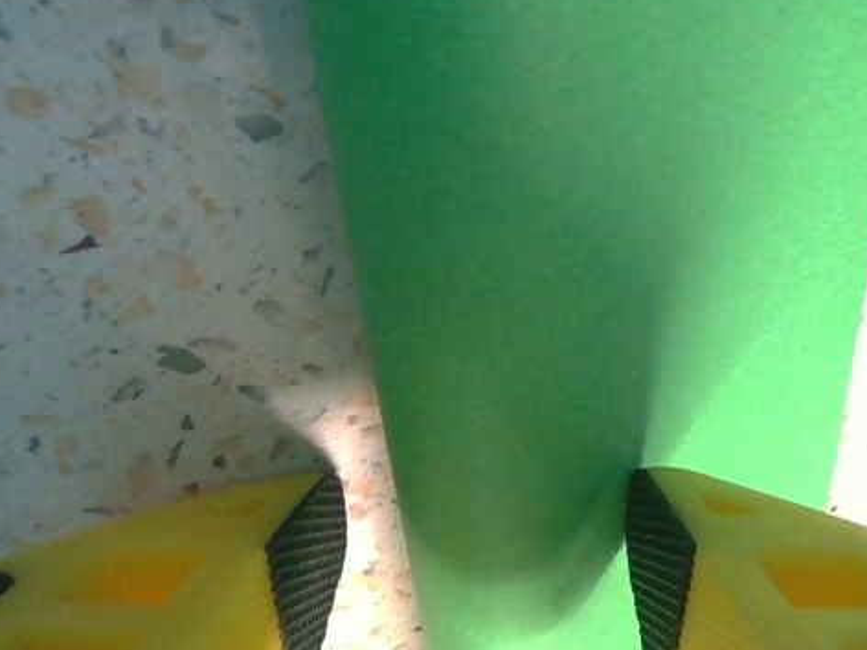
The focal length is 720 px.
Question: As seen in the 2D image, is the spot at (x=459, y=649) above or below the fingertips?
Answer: below

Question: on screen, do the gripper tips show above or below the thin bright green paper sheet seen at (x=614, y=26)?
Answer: below

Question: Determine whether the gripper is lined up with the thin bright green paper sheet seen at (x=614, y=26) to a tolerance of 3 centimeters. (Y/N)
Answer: N

